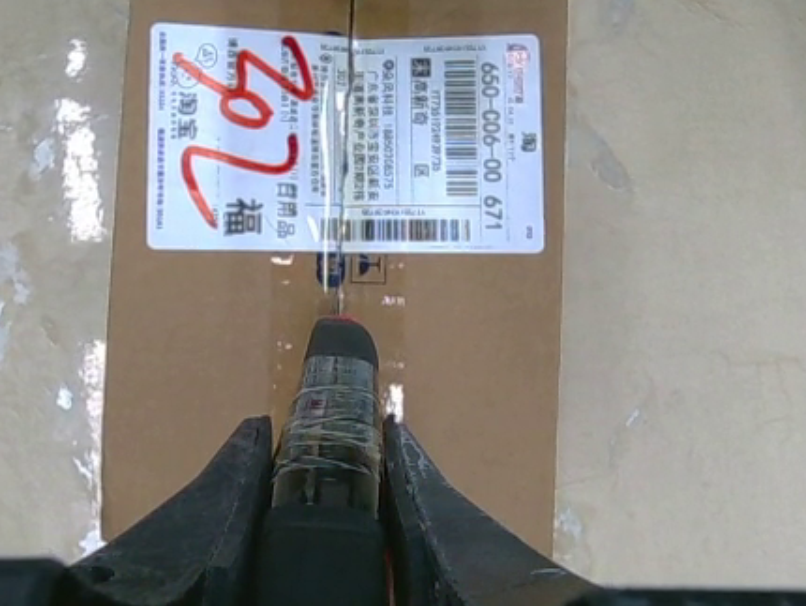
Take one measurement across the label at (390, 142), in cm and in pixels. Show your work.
Physical span ≈ 12.8 cm
Opposite edges: (148, 136), (540, 147)
Apparent span = √((540 - 148)² + (147 - 136)²) = 392 px
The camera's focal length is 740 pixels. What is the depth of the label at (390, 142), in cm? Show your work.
Depth = focal length × physical span / apparent span = 740 × 12.8 / 392 = 24.2 cm
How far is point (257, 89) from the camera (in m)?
0.240
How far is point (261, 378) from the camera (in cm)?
23.4
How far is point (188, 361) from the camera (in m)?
0.233
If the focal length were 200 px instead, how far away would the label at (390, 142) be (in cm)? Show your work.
Depth = focal length × physical span / apparent span = 200 × 12.8 / 392 = 6.5 cm
